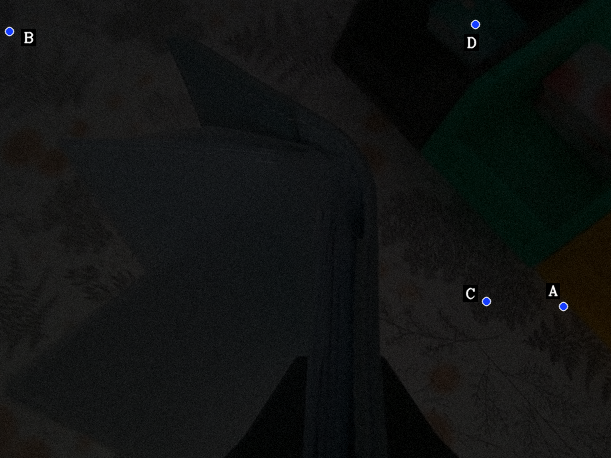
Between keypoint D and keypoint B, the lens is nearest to keypoint D.
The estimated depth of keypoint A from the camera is 29.0 cm.
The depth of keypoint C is 30.0 cm.
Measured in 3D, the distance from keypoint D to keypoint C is 24.4 cm.
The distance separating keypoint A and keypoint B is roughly 60.7 cm.
